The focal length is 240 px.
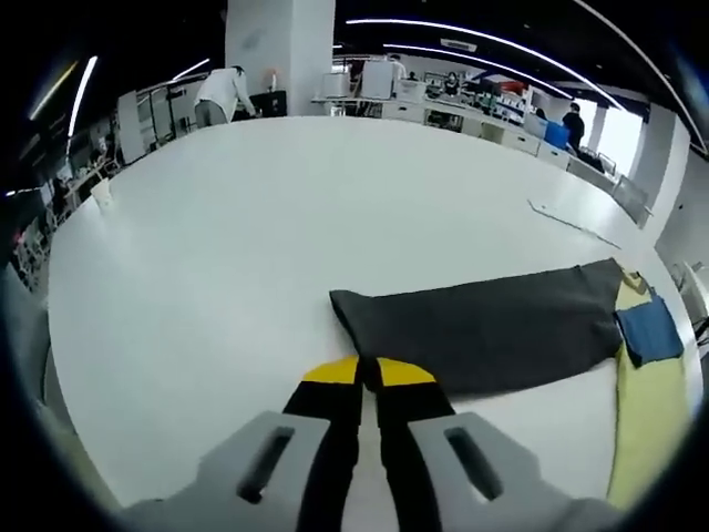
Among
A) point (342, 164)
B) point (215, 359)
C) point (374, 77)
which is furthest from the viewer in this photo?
point (374, 77)

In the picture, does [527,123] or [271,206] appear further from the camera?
[527,123]

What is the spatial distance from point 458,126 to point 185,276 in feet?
16.01

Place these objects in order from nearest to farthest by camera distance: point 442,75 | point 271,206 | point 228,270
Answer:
point 228,270
point 271,206
point 442,75

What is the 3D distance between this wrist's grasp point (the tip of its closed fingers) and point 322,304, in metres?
0.09

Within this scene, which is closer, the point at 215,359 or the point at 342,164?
the point at 215,359

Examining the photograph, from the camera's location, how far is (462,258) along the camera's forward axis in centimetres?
25.3

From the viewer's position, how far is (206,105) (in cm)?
123.2

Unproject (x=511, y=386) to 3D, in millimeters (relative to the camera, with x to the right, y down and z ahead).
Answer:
(115, 98, 139)

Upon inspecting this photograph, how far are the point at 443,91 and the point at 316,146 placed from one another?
18.979 feet

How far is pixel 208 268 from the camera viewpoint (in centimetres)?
23.5

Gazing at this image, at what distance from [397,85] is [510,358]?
234.6 centimetres

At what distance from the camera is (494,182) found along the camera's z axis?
0.43 meters

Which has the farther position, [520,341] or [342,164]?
[342,164]

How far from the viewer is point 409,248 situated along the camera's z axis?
26.5 centimetres

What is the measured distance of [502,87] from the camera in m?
3.56

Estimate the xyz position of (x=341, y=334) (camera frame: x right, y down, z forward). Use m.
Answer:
(-0.019, 0.059, 0.186)

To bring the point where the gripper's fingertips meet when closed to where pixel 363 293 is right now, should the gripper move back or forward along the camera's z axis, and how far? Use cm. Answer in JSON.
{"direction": "forward", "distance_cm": 9.5}

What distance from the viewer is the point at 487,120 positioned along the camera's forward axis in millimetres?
1785

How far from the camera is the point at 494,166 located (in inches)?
19.99

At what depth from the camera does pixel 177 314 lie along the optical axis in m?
0.18

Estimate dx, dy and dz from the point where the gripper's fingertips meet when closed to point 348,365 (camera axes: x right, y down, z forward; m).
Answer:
(-0.006, 0.003, -0.011)

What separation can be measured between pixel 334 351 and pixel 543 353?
18.4 cm

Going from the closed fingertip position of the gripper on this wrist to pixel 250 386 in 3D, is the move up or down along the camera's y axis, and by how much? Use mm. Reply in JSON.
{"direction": "down", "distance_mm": 44}

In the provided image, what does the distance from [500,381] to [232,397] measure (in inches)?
8.09

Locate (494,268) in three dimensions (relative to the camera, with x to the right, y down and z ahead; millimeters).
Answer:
(149, 7, 241)

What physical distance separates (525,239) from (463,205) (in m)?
0.11
